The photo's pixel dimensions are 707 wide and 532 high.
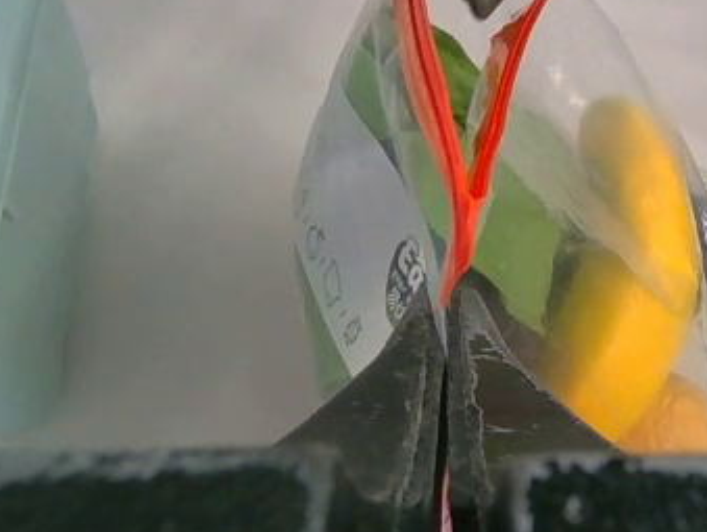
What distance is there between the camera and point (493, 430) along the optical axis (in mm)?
84

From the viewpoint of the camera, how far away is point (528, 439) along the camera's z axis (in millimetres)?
81

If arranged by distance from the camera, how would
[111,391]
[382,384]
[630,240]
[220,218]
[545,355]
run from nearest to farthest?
[382,384] → [545,355] → [630,240] → [111,391] → [220,218]

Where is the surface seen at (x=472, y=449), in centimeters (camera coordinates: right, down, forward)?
(1.1, 1.7, 7.8)

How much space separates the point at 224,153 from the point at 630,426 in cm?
27.0

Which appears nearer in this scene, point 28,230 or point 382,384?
point 382,384

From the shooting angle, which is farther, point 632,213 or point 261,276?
point 261,276

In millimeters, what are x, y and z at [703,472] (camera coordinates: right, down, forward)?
(15, 9, 33)

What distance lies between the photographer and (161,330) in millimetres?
383

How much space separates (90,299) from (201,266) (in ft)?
0.167

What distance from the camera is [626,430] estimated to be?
0.725 ft

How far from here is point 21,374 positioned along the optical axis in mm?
319

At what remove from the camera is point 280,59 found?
0.454 m

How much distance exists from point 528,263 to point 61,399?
23.5cm

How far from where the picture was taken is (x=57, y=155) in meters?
0.351

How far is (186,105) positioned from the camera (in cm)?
44.1

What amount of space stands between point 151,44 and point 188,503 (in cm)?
45.9

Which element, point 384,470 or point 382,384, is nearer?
point 384,470

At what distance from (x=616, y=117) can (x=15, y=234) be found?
0.694 feet

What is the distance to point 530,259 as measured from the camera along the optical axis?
0.719 ft

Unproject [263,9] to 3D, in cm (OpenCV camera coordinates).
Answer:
(-5.1, -14.9, 47.1)

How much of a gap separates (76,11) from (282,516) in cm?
49.2

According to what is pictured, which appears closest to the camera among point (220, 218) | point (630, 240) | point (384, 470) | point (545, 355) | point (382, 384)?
point (384, 470)
